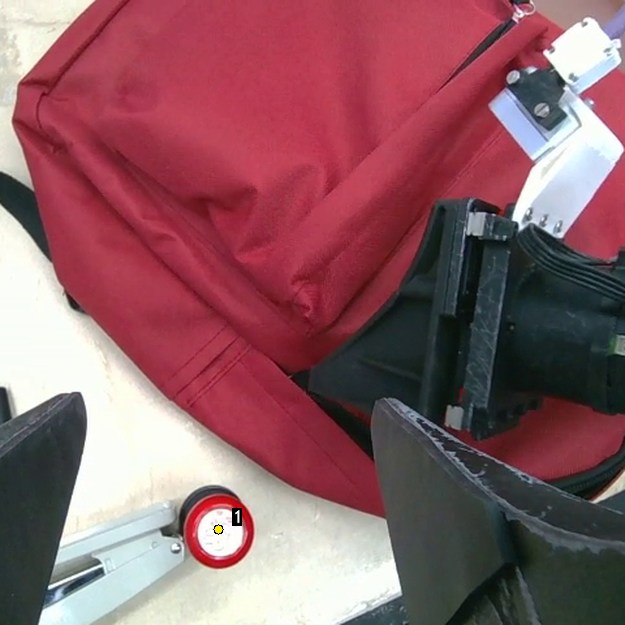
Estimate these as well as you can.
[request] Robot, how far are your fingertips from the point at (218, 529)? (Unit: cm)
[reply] 15.6
